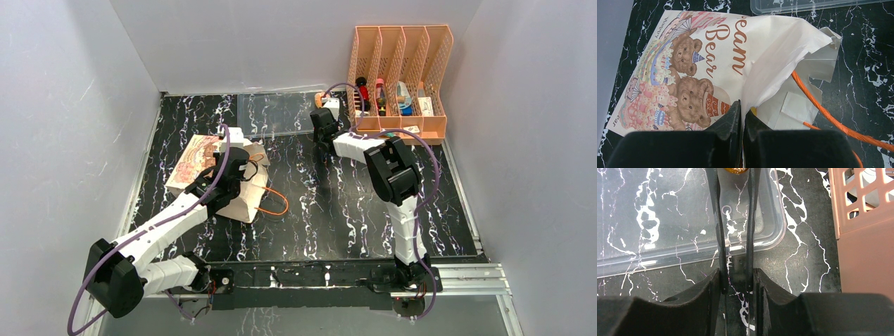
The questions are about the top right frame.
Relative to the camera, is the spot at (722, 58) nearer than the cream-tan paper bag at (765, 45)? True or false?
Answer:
False
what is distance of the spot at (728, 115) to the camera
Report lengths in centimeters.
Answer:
The spot at (728, 115) sits about 10.1 cm away.
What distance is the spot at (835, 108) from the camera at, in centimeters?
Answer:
27.3 cm or so.
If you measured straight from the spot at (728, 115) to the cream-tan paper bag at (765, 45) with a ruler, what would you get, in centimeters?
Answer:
~7.2 cm
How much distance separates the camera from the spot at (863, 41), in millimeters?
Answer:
The camera is 288 mm from the spot at (863, 41).
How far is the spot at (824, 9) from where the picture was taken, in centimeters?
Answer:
31.5 cm.
